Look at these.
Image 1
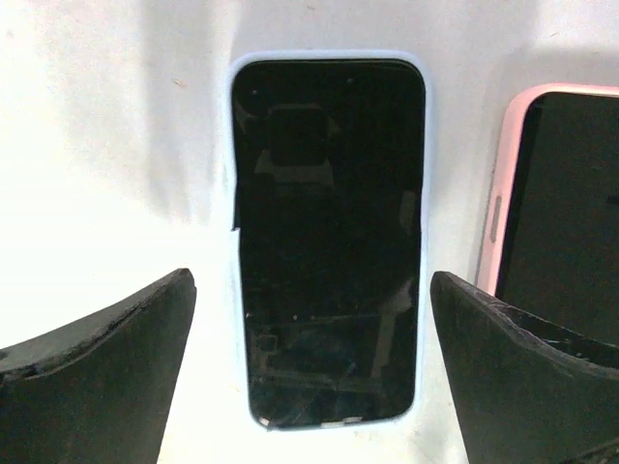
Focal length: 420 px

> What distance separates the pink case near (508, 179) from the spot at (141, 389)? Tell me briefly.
14.5 cm
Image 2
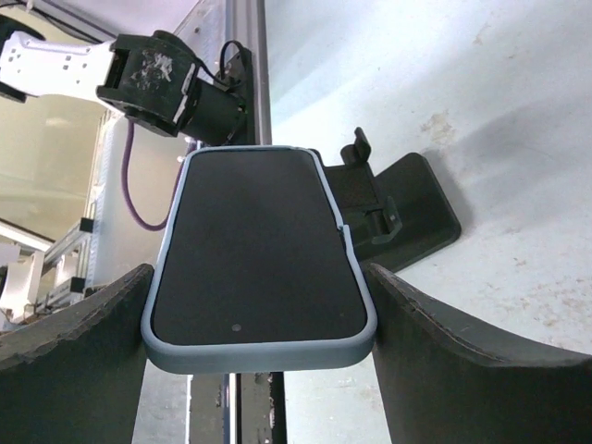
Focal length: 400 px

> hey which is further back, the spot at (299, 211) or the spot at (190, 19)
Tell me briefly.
The spot at (190, 19) is further.
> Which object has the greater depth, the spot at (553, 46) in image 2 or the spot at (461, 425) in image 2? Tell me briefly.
That would be the spot at (553, 46) in image 2.
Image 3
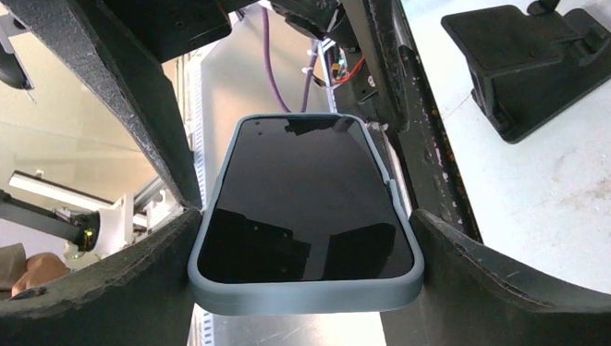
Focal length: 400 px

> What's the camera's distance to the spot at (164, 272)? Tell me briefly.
It's 10.3 cm away.
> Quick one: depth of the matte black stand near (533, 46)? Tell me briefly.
The matte black stand near (533, 46) sits about 28.2 cm away.
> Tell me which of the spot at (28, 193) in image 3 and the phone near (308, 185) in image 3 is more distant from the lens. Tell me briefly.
My answer is the spot at (28, 193) in image 3.
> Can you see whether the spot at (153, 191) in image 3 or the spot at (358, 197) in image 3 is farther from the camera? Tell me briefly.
The spot at (153, 191) in image 3 is farther.
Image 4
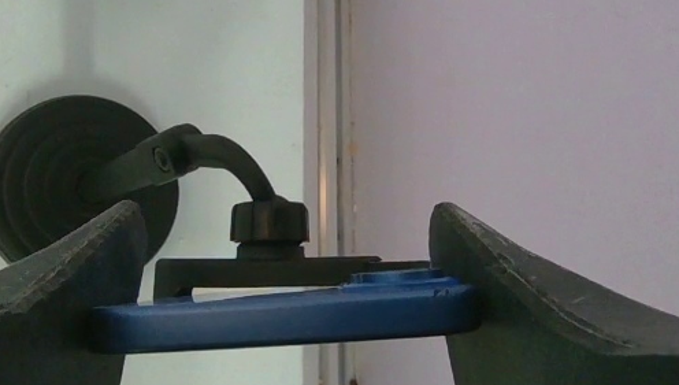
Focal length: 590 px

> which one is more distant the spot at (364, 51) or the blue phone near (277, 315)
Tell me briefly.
That would be the spot at (364, 51).
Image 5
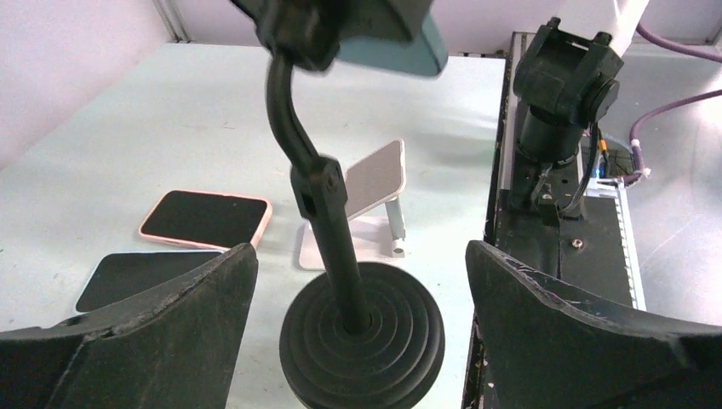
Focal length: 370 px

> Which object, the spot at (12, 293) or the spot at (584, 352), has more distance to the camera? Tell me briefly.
The more distant is the spot at (12, 293).
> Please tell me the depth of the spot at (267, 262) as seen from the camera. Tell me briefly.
Approximately 39.3 cm.
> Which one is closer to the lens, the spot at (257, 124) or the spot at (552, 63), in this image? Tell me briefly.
Pretty sure it's the spot at (552, 63).
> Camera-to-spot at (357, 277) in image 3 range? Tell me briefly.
Somewhere near 11.7 cm.
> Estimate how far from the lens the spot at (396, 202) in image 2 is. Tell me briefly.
Around 28.0 cm.
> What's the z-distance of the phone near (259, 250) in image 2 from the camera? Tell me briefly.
Looks like 14.8 cm.
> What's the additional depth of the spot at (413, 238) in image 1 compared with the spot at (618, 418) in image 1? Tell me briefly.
The spot at (413, 238) in image 1 sits 10.3 cm further back.
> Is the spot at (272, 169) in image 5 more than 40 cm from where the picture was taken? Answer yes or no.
yes
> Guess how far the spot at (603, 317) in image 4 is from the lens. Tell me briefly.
I'd say 8.2 cm.
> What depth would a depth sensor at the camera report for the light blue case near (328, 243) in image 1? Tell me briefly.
The depth is 15.9 cm.
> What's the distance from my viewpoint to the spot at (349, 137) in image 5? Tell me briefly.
Estimated at 51.4 cm.
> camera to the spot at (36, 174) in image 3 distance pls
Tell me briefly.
Close to 171.4 cm.
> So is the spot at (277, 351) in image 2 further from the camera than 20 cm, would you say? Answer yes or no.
no
